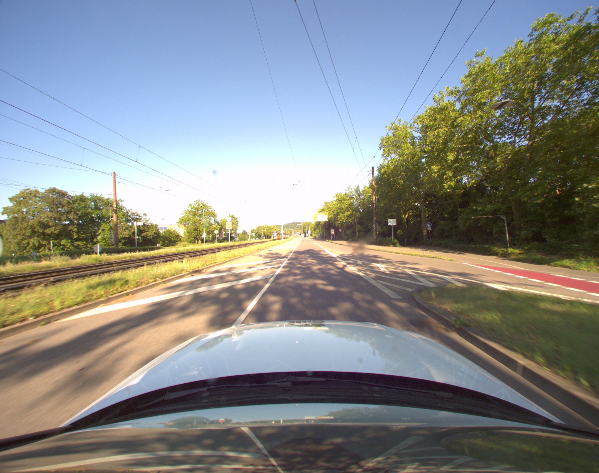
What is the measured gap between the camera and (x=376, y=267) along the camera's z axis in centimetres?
1080

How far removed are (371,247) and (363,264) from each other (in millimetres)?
13332

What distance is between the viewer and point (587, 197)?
11.2m

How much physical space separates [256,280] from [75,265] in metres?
12.6

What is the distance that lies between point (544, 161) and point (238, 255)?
20.6 m

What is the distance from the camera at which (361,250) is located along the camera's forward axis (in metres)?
23.3

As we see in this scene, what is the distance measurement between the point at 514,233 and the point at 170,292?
21.9 m

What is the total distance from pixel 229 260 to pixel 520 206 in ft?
72.5

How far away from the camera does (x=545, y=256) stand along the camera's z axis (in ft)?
39.1

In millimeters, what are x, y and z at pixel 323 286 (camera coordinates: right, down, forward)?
(582, 1518, 6651)

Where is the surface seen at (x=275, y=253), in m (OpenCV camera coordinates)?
(-2.62, 1.62, 20.58)

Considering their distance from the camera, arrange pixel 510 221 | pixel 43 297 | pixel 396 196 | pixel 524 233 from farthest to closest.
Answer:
pixel 396 196
pixel 510 221
pixel 524 233
pixel 43 297

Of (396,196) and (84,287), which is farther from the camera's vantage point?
(396,196)

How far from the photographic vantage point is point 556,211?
14.4 metres

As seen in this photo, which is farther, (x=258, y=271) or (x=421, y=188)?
(x=421, y=188)

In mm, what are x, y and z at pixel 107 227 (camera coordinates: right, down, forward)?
(-38639, -1585, 44196)

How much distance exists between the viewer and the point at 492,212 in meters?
18.3

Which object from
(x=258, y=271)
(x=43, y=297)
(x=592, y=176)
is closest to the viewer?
(x=43, y=297)

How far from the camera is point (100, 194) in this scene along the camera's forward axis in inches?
1837

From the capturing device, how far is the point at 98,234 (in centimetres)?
4648

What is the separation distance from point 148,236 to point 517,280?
6287 centimetres

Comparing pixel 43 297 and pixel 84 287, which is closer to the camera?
pixel 43 297

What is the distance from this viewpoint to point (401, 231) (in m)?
45.9
